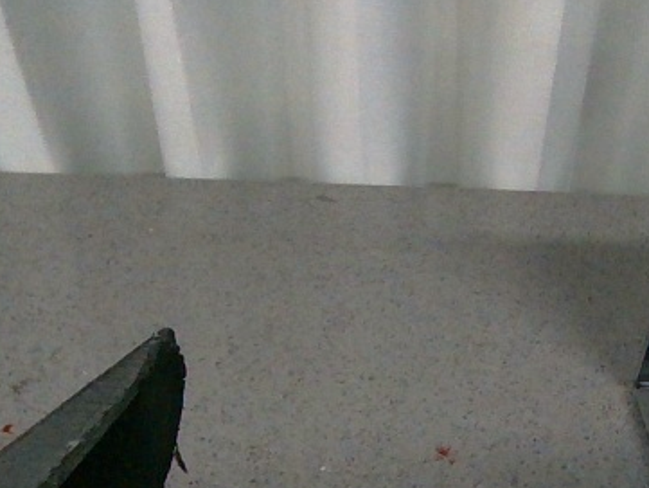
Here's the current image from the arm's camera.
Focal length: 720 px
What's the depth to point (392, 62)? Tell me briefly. Estimated at 572 millimetres.
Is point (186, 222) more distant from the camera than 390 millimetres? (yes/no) yes
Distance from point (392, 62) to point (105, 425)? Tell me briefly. Roughly 525 millimetres.
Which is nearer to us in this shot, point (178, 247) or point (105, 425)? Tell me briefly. Point (105, 425) is closer.
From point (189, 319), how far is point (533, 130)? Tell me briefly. 316 millimetres or so.
